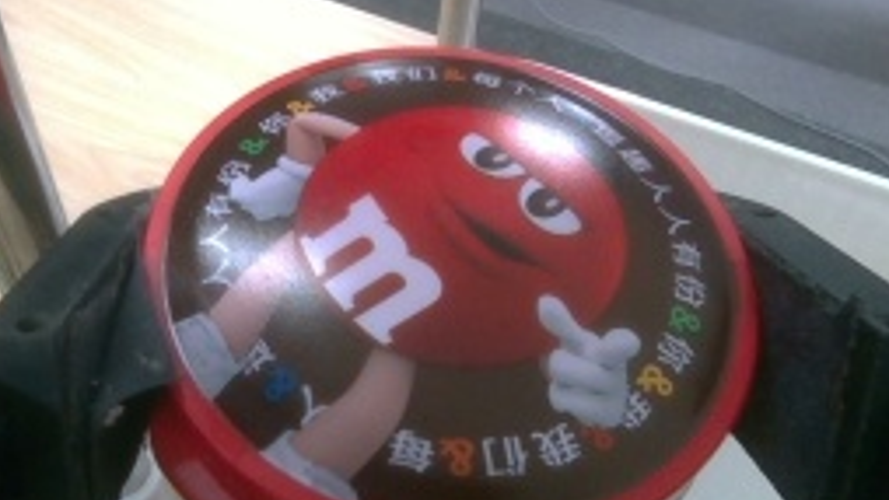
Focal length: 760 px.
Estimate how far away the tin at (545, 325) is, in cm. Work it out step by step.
Actual size: about 6.0 cm
Opposite edges: (166, 325), (754, 325)
Size in pixels = 754 - 166 = 588 px
Depth = focal length * actual size / size in pixels = 760 * 6.0 / 588 = 7.8 cm
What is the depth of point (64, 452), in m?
0.066
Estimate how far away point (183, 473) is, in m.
0.072
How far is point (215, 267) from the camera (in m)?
0.080
